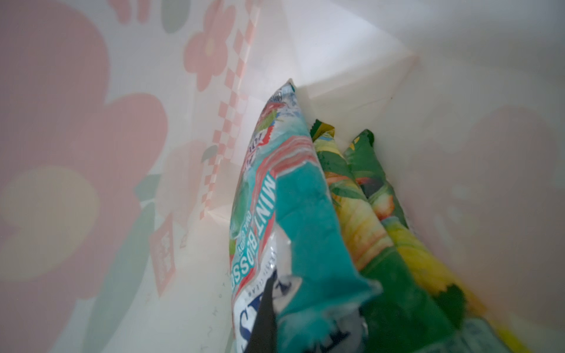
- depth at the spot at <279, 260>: 0.077 m.
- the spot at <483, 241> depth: 0.106 m.
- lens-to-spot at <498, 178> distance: 0.102 m.
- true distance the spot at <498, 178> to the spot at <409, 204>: 0.046 m.
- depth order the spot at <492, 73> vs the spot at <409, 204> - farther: The spot at <409, 204>.
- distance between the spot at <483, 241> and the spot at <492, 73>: 0.084 m.
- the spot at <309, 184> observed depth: 0.088 m.
